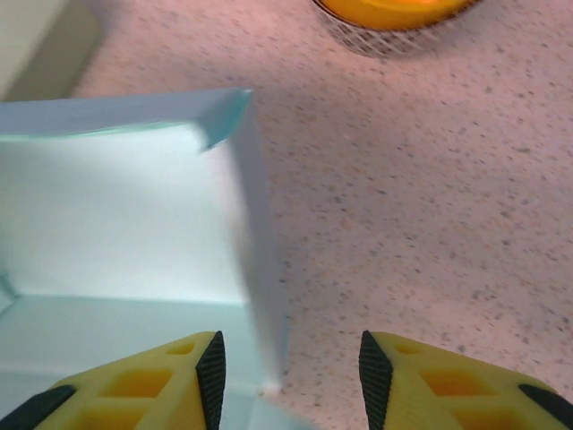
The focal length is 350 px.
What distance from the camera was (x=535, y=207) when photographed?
0.685 ft

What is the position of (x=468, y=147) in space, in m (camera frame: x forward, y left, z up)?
(0.223, -0.116, 0.046)

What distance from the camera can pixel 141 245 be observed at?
0.16 meters

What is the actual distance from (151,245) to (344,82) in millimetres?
170

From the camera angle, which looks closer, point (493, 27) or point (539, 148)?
point (539, 148)

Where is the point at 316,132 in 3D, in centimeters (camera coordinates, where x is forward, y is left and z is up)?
(23.9, -1.9, 5.9)

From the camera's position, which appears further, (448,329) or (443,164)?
(443,164)

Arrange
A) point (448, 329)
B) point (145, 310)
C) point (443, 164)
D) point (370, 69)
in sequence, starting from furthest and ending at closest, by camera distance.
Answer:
point (370, 69)
point (443, 164)
point (448, 329)
point (145, 310)

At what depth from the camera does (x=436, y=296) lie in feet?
0.67

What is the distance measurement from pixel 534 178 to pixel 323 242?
0.14 metres

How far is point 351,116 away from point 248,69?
0.09 metres

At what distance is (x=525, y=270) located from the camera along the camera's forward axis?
7.92 inches

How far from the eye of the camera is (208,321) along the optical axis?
17.3 cm

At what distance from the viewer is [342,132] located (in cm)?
23.6

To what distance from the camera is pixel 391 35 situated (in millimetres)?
184

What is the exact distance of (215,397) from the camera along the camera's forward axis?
0.08 m

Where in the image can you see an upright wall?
(260, 269)

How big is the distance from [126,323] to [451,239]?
0.614 ft
